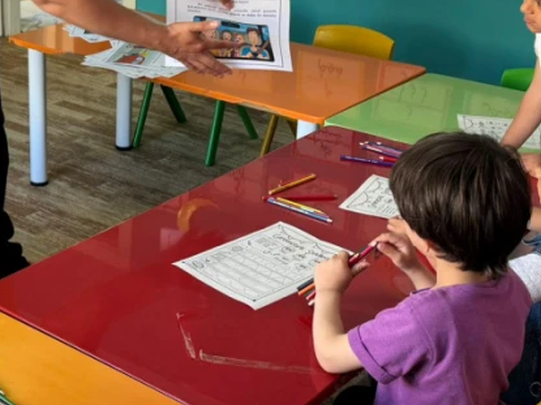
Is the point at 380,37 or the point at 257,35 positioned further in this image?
the point at 380,37

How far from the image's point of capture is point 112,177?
399 cm

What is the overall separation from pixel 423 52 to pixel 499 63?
1.13 ft

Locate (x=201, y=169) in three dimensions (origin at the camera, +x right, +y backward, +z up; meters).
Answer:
(-0.29, -4.14, 0.14)

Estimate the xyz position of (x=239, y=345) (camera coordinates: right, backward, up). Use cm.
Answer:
(-5, -162, -23)

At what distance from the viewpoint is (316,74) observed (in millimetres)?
3141

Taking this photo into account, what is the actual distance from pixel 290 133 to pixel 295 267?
283cm

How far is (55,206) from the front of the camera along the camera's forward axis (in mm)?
3685

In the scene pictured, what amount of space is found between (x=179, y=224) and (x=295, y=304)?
0.36 m

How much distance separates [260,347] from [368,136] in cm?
112

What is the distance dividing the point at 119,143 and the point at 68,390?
2891 millimetres

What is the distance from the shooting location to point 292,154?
2.45 metres

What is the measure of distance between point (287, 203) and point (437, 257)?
0.62 m

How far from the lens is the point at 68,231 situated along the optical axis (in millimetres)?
3496

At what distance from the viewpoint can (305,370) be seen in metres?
1.58

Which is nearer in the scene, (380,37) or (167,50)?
(167,50)

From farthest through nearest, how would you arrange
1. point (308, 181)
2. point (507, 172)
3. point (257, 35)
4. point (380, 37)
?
1. point (380, 37)
2. point (257, 35)
3. point (308, 181)
4. point (507, 172)

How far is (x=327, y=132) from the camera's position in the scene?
8.68 ft

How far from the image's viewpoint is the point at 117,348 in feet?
5.13

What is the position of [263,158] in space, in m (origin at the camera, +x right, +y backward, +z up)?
(-0.02, -2.41, 0.11)

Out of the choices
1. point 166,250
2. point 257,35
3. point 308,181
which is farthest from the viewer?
point 257,35

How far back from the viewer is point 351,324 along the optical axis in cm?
173

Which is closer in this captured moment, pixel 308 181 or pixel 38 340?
pixel 38 340
